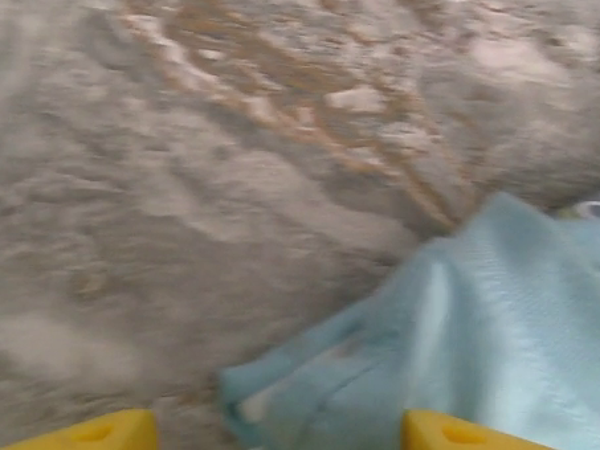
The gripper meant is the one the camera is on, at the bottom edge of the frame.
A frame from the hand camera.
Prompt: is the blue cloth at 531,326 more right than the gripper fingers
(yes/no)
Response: yes

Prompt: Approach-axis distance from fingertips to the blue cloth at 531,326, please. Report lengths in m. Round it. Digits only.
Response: 0.02

